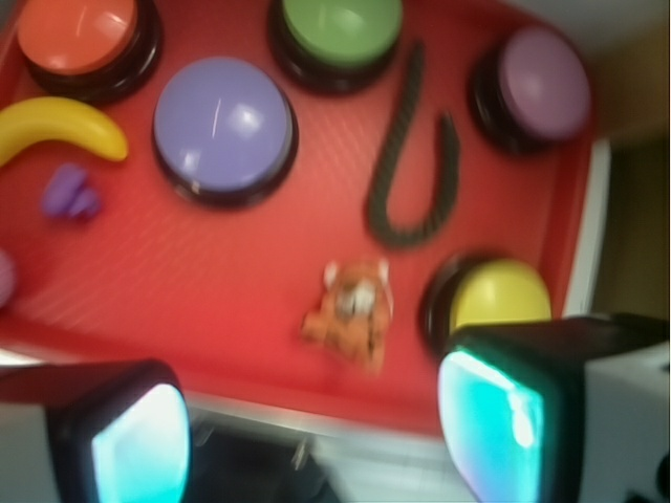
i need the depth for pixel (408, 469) about 236 millimeters
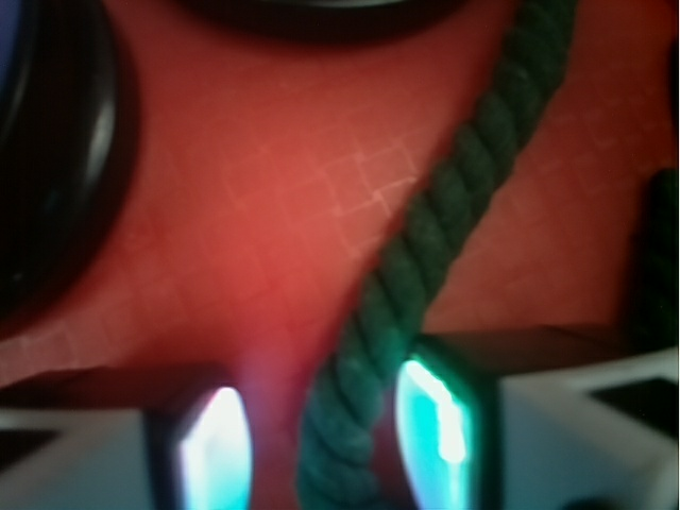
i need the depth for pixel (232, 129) about 76 millimeters
